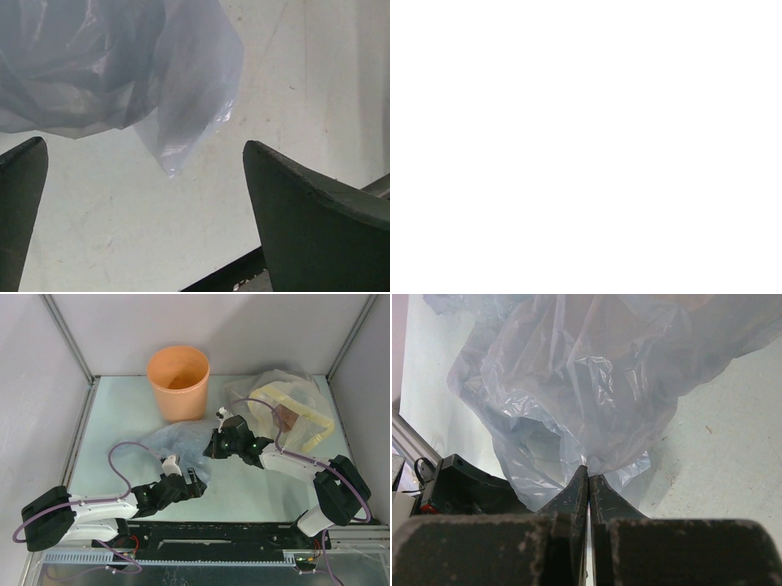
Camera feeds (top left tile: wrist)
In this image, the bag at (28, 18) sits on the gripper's left.
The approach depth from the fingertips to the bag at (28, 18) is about 4.8 centimetres.
